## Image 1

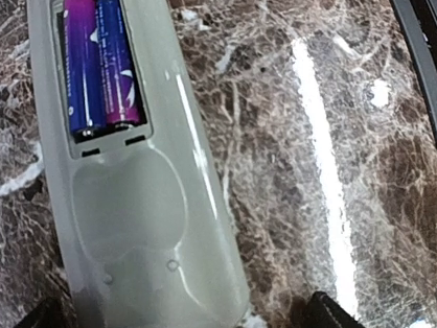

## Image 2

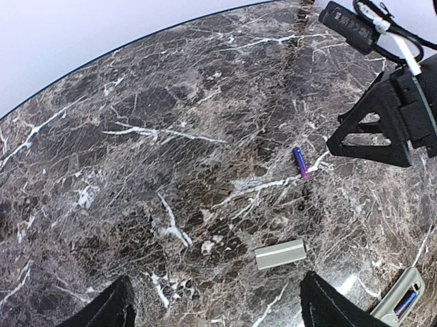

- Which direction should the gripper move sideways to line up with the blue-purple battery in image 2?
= right
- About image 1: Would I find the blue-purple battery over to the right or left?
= left
